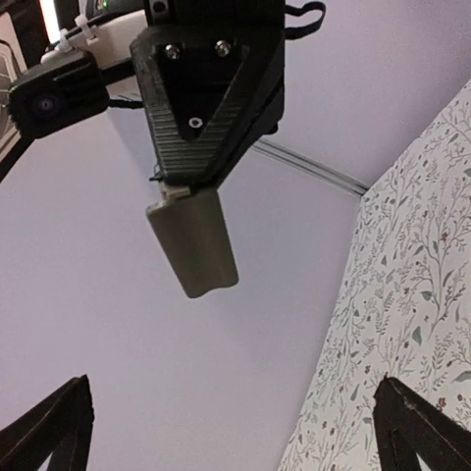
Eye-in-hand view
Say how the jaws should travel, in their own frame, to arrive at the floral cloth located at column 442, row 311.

268 millimetres right, 163 millimetres down and 225 millimetres forward

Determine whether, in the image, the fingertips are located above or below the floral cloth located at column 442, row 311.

Below

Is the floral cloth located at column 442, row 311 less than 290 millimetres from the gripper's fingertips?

No

